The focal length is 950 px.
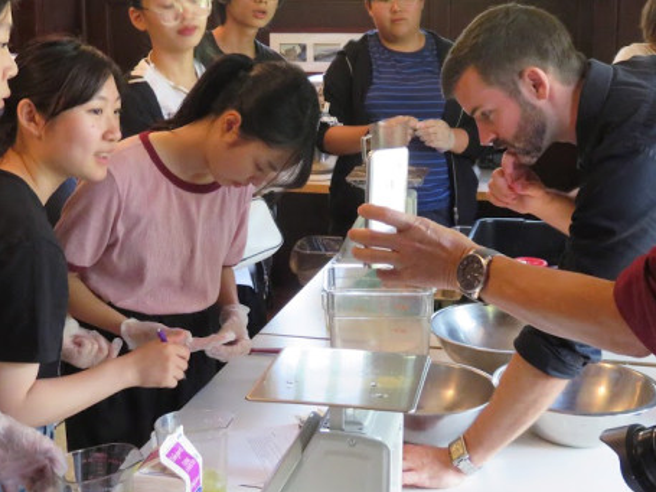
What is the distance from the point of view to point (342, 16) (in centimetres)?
493

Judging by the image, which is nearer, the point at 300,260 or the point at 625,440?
the point at 625,440

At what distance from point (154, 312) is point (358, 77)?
1756 mm

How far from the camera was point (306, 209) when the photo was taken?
490cm

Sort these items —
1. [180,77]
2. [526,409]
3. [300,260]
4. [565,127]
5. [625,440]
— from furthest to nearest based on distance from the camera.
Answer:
[300,260] > [180,77] > [565,127] > [526,409] > [625,440]

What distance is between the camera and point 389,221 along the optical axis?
1.30m

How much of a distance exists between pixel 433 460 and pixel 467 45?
2.47 feet

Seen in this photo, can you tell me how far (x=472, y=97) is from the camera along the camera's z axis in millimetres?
1766

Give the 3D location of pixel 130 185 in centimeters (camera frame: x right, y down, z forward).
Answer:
(-38, -12, 179)

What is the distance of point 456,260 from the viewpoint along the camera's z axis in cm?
127

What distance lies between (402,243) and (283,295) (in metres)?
3.70

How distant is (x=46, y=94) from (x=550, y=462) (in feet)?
3.28

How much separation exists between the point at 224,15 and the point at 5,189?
196 centimetres

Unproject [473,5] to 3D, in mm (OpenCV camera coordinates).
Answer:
(724, -1199, 4716)

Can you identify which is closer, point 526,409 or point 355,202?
point 526,409

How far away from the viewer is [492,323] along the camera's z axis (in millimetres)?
2019

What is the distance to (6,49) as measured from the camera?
103 centimetres

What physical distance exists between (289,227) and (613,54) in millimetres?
1780

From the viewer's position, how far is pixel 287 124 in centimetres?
174

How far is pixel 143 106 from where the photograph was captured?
98.0 inches

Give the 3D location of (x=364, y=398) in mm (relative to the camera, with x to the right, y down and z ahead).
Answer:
(39, 170, 1077)

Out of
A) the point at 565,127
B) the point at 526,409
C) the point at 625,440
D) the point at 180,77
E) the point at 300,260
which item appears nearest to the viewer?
the point at 625,440

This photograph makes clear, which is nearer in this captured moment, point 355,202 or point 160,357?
point 160,357
